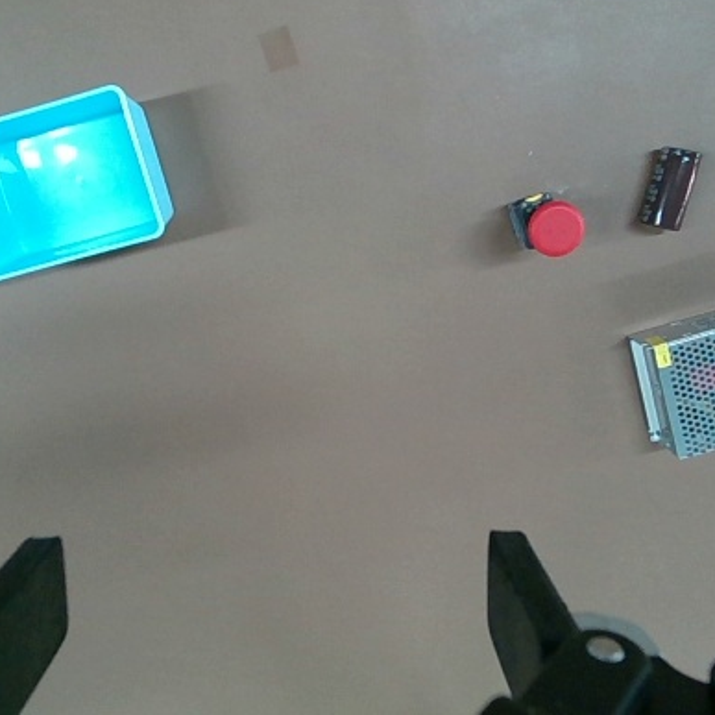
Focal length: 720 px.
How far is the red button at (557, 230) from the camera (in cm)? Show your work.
Physical size ≈ 3.9 cm
Edge pixels: (557, 200), (557, 255)
Apparent size = 255 - 200 = 55 px
Depth = focal length · physical size / apparent size = 720 · 3.9 / 55 = 51.1 cm
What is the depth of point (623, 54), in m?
0.545
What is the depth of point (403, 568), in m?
0.627
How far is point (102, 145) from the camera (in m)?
0.562
